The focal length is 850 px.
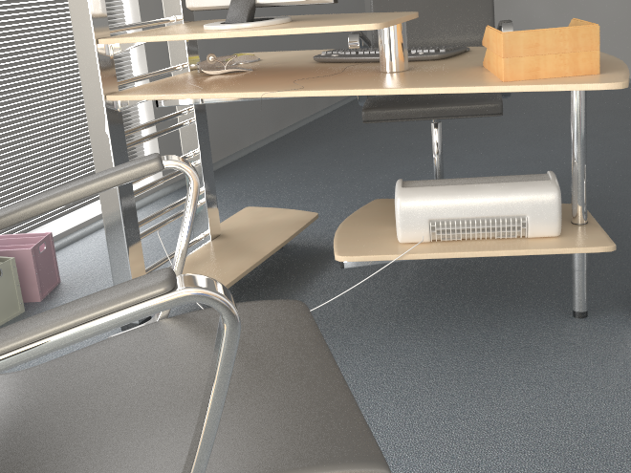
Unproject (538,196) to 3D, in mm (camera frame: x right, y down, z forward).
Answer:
(583, -105, 2205)

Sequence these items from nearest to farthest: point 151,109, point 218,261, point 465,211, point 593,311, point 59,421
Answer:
point 59,421
point 465,211
point 593,311
point 218,261
point 151,109

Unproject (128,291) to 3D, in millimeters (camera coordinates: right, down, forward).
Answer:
(-162, 48, 740)

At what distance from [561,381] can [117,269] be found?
4.32 feet

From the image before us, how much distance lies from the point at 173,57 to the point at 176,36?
23.1 inches

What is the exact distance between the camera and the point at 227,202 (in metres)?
3.96

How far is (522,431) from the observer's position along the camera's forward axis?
1.90 metres

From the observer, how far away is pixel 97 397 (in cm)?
112

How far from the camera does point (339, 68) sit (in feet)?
8.20

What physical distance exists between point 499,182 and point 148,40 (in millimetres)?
1014

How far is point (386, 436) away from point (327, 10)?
14.9 ft

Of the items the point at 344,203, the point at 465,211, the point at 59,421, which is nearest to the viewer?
the point at 59,421

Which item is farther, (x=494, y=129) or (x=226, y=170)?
(x=494, y=129)

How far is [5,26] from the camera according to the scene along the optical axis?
3.27 metres

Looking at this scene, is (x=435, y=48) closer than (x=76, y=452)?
No

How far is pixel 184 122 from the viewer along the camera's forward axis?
9.27 feet

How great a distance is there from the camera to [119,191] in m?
2.48

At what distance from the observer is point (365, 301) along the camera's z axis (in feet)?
8.81

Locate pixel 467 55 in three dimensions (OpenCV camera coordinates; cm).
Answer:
(46, -54, 252)

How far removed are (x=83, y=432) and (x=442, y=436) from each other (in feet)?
3.48

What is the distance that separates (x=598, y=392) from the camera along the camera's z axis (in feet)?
6.67

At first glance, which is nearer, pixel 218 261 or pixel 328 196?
pixel 218 261

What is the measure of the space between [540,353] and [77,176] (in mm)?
2265
